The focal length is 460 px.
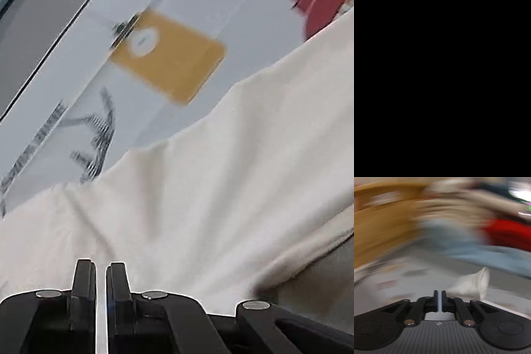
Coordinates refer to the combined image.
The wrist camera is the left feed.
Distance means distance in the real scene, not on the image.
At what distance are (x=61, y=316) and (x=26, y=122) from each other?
383 mm

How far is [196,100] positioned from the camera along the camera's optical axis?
0.35 metres

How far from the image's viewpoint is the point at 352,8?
1.002 feet

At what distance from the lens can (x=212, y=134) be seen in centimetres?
33.3

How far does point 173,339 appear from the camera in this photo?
82 millimetres

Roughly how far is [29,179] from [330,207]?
27.2 centimetres

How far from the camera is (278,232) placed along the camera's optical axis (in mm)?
285

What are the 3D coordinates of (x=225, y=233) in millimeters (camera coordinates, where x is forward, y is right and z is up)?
(303, 32, -37)

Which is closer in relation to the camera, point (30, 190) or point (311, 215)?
point (311, 215)

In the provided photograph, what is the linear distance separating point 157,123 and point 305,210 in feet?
0.46

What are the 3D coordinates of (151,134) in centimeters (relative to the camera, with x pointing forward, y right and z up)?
(36.1, -2.0, 3.3)

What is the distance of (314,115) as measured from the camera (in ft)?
0.98

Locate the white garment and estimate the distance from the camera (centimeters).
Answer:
[320,122], 29.4 centimeters

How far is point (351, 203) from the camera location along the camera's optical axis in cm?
26.8

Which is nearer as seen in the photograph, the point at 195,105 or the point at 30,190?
the point at 195,105

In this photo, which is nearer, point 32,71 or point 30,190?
point 30,190

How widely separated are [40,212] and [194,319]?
330mm

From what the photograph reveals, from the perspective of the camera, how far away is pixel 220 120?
334 mm
